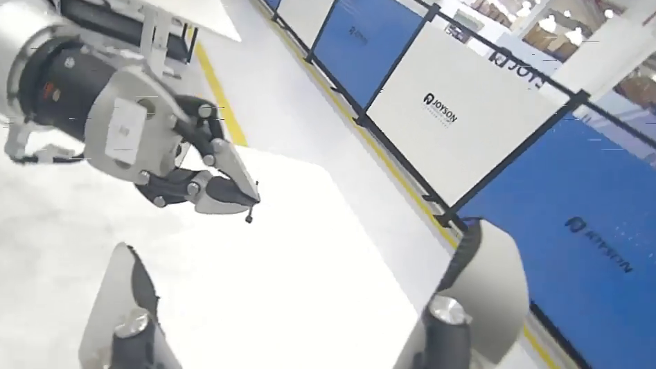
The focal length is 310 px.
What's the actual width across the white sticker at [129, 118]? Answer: The width of the white sticker at [129, 118] is 0.8 inches.
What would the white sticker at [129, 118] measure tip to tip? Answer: The object referred to as the white sticker at [129, 118] is roughly 1.5 inches long.
